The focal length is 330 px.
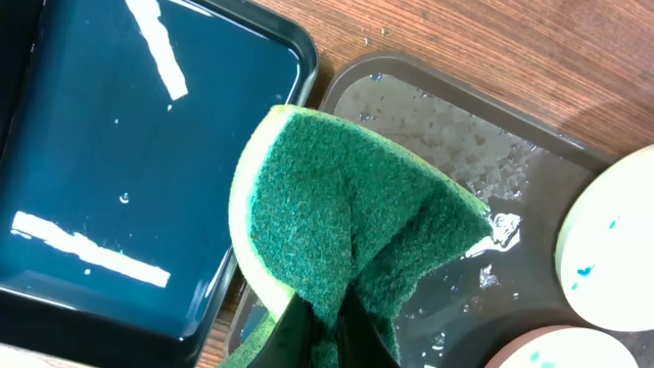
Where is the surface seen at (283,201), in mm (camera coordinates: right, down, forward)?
(-12, 5, 89)

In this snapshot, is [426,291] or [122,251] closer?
[122,251]

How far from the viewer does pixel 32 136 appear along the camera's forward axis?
0.751ft

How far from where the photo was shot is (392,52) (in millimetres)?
232

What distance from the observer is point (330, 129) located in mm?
94

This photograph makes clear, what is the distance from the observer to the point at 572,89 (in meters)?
0.27

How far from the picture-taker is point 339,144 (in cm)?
9.4

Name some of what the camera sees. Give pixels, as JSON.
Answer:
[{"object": "green sponge", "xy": [347, 240]}]

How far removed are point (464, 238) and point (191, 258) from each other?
0.23 m

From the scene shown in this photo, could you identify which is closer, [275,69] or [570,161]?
[275,69]

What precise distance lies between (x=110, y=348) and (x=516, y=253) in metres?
0.34

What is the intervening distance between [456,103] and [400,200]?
192mm

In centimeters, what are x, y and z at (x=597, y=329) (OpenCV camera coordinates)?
(26.4, 14.2, 32.2)

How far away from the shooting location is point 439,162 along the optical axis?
26.7cm

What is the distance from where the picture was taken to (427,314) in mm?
297

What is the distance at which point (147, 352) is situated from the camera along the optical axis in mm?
260

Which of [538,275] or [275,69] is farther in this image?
[538,275]

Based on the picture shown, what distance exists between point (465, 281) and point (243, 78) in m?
0.25
